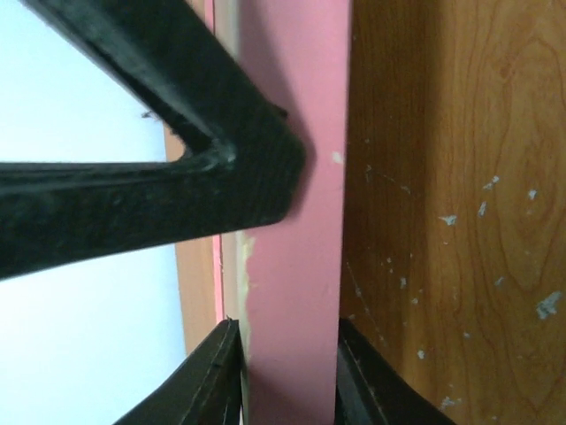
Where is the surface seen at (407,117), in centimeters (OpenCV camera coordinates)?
(6.8, -5.2, 18.5)

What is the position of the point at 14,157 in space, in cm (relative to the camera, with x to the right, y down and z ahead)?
(-40.7, -8.7, 52.4)

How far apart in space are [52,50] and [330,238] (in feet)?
2.171

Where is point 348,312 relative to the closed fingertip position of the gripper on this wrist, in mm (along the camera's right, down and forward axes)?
(47, 35, 148)

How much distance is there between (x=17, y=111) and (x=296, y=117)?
63.1 centimetres

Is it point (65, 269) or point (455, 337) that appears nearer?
point (455, 337)

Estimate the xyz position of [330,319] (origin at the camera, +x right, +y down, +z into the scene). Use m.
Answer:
(0.011, 0.022, 0.073)

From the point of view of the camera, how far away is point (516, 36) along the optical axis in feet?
0.451

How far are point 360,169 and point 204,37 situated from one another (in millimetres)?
182

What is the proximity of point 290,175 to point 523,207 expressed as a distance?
12.8 cm

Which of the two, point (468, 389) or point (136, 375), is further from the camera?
point (136, 375)

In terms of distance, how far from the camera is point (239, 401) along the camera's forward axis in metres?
0.085

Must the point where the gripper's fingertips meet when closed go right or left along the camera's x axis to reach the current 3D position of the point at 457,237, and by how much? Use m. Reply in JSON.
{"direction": "right", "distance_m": 0.085}

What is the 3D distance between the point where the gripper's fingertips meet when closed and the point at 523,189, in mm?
118

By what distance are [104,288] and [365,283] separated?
523mm

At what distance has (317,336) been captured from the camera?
0.240 feet

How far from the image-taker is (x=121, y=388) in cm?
61.7

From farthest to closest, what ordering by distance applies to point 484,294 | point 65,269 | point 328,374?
point 65,269, point 484,294, point 328,374

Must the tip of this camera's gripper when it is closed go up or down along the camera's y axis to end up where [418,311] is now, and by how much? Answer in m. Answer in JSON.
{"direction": "down", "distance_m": 0.020}

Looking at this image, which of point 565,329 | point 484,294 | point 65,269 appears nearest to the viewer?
point 565,329

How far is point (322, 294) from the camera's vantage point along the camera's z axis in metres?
0.071

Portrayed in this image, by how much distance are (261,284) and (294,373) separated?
22mm

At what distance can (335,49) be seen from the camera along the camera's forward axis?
2.36 inches

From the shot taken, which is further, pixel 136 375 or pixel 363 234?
pixel 136 375

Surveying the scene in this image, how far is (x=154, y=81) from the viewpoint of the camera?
0.048 metres

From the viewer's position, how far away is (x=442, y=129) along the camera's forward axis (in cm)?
16.9

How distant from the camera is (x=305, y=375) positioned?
0.075 meters
